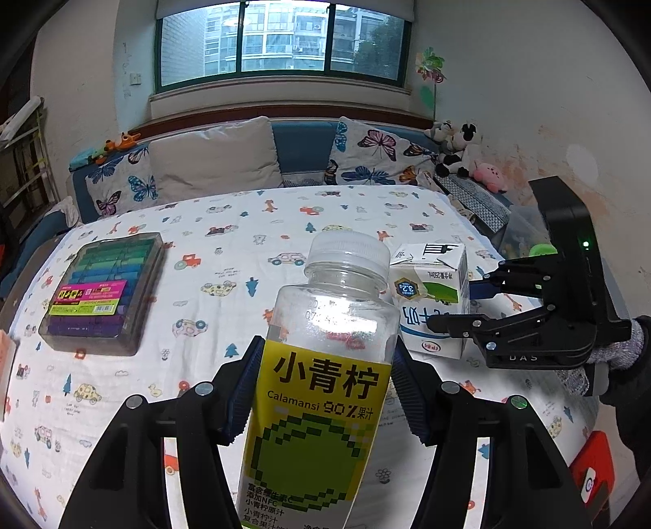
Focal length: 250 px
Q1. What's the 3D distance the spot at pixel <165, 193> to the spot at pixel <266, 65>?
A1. ~53.4in

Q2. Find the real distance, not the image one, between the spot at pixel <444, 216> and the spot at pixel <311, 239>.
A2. It's about 12.6in.

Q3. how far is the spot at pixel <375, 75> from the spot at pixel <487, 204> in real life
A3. Looks like 58.7in.

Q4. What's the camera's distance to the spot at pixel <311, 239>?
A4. Around 15.9in.

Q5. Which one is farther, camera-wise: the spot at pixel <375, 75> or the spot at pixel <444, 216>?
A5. The spot at pixel <375, 75> is the more distant one.

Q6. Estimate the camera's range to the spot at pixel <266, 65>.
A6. 53.8in, roughly.

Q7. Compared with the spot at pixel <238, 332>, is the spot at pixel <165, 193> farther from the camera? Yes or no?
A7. Yes

